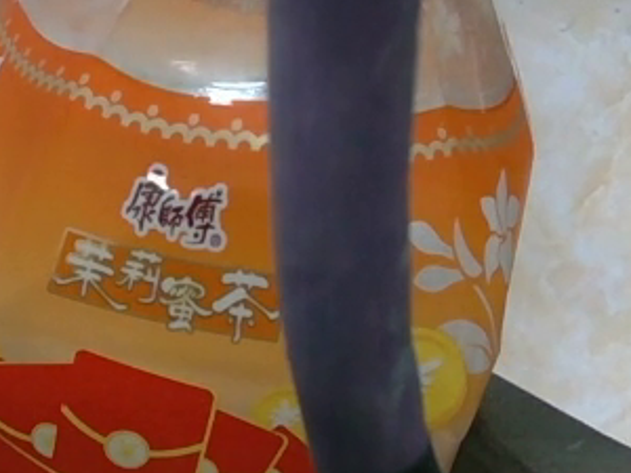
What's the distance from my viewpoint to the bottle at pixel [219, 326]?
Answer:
8.5 centimetres
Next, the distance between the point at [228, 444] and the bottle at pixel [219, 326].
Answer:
1.3 centimetres
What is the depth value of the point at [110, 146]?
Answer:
8.3 centimetres
